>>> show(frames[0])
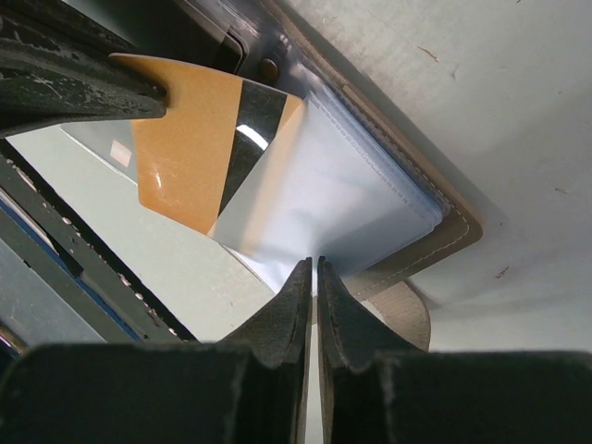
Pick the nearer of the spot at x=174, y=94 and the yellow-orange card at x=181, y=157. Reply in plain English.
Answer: Comparing the spot at x=174, y=94 and the yellow-orange card at x=181, y=157, the smaller distance from the camera belongs to the spot at x=174, y=94.
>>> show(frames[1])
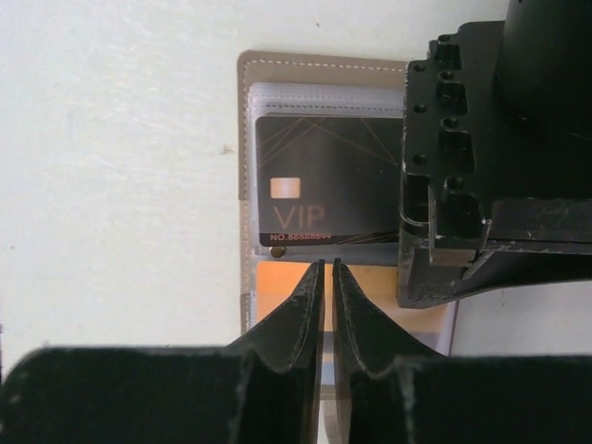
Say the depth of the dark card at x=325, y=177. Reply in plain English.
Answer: In this image, the depth of the dark card at x=325, y=177 is roughly 16.0 cm.
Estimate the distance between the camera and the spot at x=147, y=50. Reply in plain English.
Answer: The z-distance from the camera to the spot at x=147, y=50 is 15.7 cm.
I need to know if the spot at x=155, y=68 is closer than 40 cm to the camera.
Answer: Yes.
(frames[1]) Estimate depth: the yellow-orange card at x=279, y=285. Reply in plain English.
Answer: In camera coordinates, the yellow-orange card at x=279, y=285 has a depth of 17.4 cm.
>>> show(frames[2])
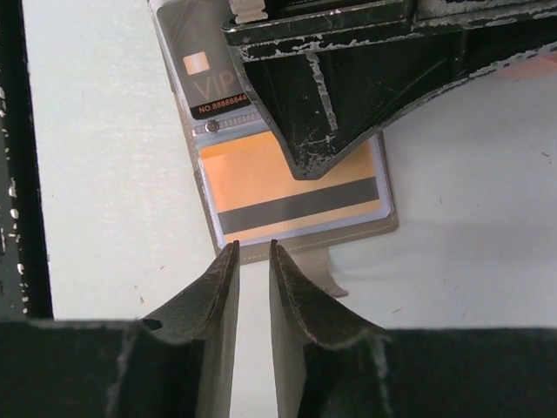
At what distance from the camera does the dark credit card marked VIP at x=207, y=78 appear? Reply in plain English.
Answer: Seen from the camera, the dark credit card marked VIP at x=207, y=78 lies at a depth of 18.4 cm.
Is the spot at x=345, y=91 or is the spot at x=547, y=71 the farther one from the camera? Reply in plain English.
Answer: Between the spot at x=345, y=91 and the spot at x=547, y=71, the object deeper in the scene is the spot at x=547, y=71.
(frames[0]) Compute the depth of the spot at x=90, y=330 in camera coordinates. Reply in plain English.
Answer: Relative to the camera, the spot at x=90, y=330 sits at a depth of 36.6 cm.
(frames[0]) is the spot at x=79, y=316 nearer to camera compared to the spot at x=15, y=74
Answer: No.
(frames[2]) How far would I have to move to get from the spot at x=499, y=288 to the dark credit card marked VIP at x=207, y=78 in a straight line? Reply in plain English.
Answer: The straight-line distance between the spot at x=499, y=288 and the dark credit card marked VIP at x=207, y=78 is 20.6 cm.
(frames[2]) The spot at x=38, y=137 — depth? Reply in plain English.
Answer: The estimated depth of the spot at x=38, y=137 from the camera is 19.9 cm.
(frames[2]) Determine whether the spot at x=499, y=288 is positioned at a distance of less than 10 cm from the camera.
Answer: No.
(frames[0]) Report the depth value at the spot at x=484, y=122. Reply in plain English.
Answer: The photo places the spot at x=484, y=122 at a depth of 9.9 cm.
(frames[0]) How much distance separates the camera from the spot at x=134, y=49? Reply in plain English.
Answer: The distance from the camera to the spot at x=134, y=49 is 11.3 cm.
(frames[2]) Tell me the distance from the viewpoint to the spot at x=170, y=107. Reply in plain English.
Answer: From the lens, the spot at x=170, y=107 is about 20.0 cm away.
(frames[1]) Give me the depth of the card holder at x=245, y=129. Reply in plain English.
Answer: The card holder at x=245, y=129 has a depth from the camera of 15.4 cm.
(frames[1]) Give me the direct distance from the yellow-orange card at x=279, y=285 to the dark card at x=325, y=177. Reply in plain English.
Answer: The actual distance between the yellow-orange card at x=279, y=285 and the dark card at x=325, y=177 is close to 5.0 cm.
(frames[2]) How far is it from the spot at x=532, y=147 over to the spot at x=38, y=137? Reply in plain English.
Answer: The actual distance between the spot at x=532, y=147 and the spot at x=38, y=137 is close to 27.3 cm.
